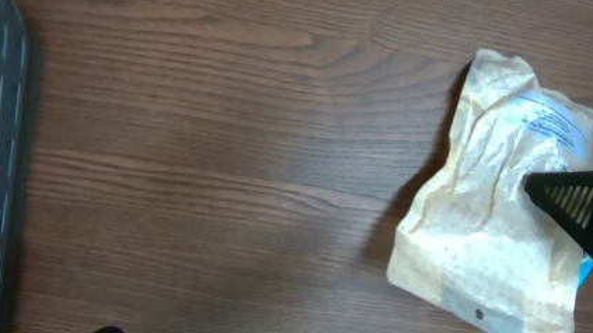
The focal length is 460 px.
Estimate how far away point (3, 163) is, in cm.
30.6
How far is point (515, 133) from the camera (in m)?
0.356
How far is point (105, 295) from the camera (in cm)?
34.7
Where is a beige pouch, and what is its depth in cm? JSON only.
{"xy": [485, 258], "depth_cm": 34.0}
